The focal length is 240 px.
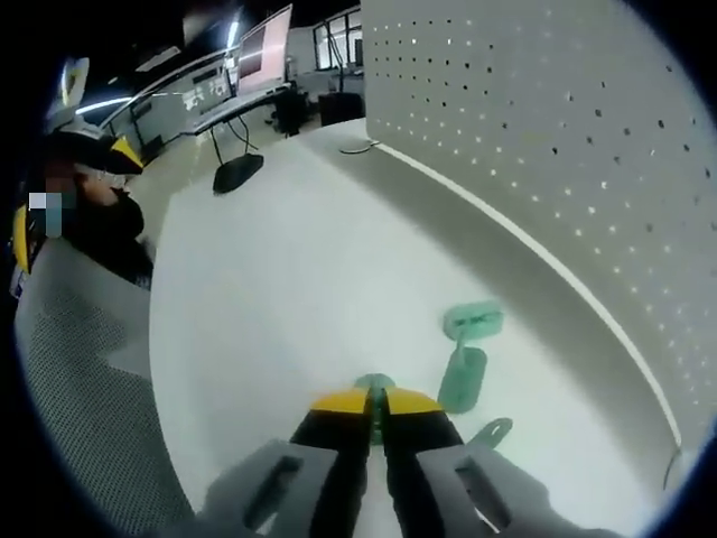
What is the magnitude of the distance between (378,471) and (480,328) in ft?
0.380

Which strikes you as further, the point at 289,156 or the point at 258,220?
the point at 289,156

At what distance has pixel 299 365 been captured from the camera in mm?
146

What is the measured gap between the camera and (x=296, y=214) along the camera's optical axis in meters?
0.248

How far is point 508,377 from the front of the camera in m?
0.133

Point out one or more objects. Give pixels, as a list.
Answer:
- white pegboard (560,122)

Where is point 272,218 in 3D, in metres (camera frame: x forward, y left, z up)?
(0.248, 0.115, 0.065)

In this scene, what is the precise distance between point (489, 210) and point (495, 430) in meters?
0.226

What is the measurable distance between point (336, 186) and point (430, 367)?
234 millimetres

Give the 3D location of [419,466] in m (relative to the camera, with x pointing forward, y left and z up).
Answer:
(0.048, -0.012, -0.052)

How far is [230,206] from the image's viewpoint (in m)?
0.274

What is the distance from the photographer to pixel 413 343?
0.155m

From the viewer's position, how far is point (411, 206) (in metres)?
0.248

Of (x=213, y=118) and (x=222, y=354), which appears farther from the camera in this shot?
(x=213, y=118)

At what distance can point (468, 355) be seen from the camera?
5.51 inches

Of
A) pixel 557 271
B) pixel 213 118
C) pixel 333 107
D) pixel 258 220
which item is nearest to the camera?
pixel 557 271

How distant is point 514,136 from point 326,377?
0.249m

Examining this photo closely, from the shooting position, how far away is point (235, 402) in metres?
0.127
